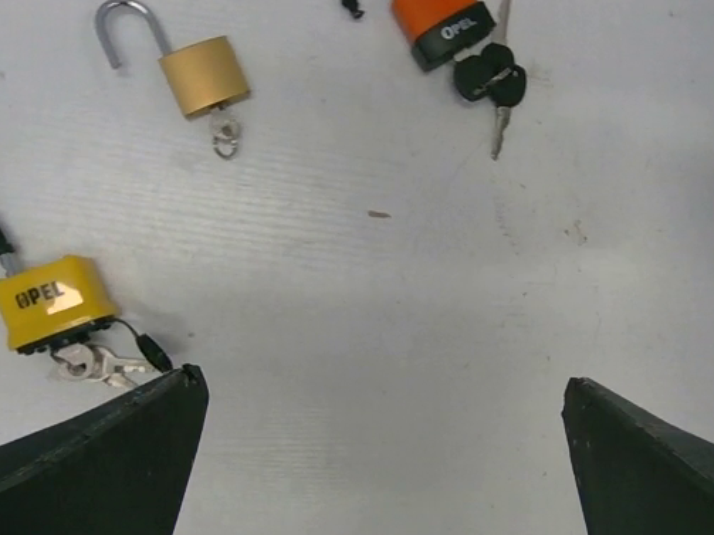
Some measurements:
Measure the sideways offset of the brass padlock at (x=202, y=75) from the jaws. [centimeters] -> It comes to 10.1 centimetres to the left.
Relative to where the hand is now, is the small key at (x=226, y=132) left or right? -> left
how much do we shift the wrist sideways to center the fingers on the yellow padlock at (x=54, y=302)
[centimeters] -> Looks like 16.4 centimetres to the left.
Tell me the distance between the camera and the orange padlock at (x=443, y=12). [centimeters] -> It's 33.0 centimetres away.
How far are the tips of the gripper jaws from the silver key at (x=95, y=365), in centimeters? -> That's about 23.0 centimetres.
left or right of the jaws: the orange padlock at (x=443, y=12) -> Right, no doubt.
